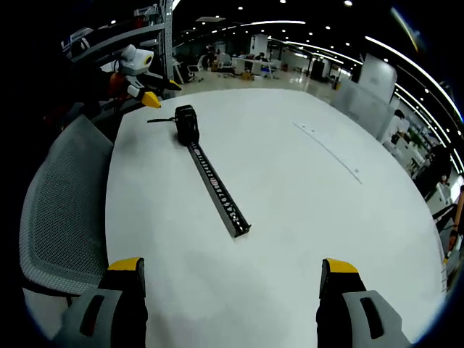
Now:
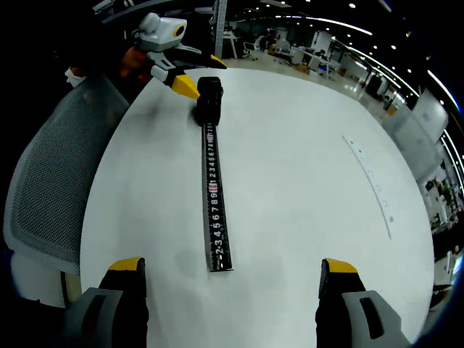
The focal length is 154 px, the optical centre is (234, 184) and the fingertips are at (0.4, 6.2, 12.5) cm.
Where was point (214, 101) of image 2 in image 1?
[193, 126]
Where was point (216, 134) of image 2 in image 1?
[201, 148]
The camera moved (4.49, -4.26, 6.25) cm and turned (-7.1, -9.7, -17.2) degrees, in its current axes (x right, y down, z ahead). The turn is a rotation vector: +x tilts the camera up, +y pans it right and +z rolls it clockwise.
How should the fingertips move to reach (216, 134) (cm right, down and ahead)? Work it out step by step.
Match in image 1: (201, 148)
Lens distortion: small
Corrected for the turn = (201, 148) rotated by (7.1, 9.7, 17.2) degrees = (242, 124)
Disparity in x = 242 - 216 = 26 px
Pixels from centre = 242 - 234 = 8 px
Depth = (focal length × move right - pixels from centre × move ahead) / disparity = (154 × 4.49 - 8 × 6.25) / 26 = (691.46 - 50) / 26 = 641.46 / 26 = 24.7 cm
Right of the camera ≈ -3.0 cm
Down from the camera ≈ -8.4 cm
Offset = (right, down, depth) - fingertips = (-3.0, -8.4, 24.7) - (0.4, 6.2, 12.5) = (-3.4, -14.6, 12.2) cm
Between the fingers? no
